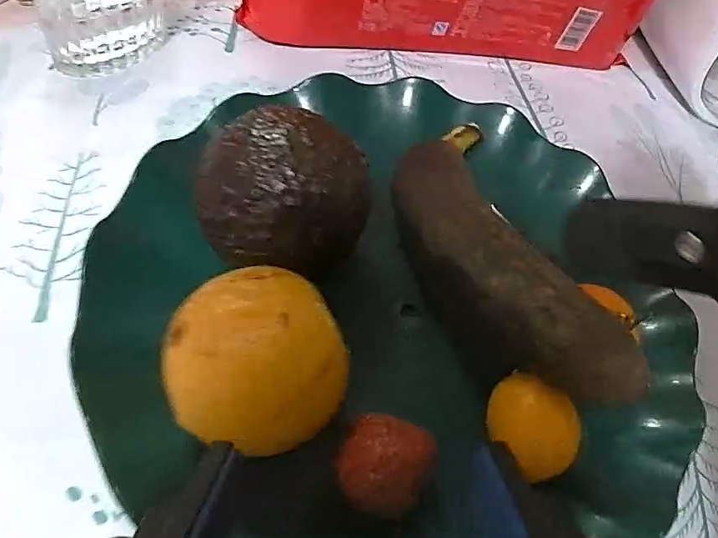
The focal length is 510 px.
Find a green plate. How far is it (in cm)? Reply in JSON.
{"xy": [648, 428], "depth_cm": 17.1}
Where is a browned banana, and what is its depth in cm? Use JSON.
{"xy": [514, 282], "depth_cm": 15.0}
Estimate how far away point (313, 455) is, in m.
0.162
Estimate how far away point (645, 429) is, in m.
0.172
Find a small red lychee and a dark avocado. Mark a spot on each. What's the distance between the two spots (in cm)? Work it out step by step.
Small red lychee: pixel (385, 465), depth ~ 13.8 cm
Dark avocado: pixel (283, 186), depth ~ 15.0 cm
Difference in the image plane ~ 8.6 cm
Depth difference = 15.0 - 13.8 = 1.2 cm
Distance = sqrt(difference in the image plane**2 + depth difference**2) = sqrt(8.6**2 + 1.2**2) = 8.7 cm
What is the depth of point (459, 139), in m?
0.224
